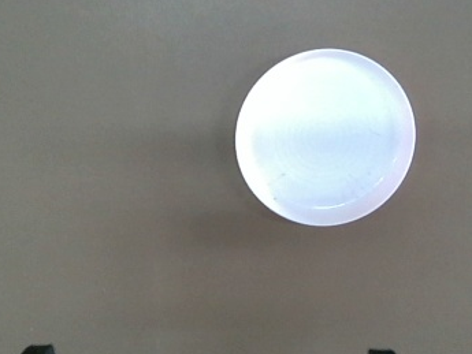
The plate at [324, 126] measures 18.6 cm across.
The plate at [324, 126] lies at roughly 55.4 cm from the camera.
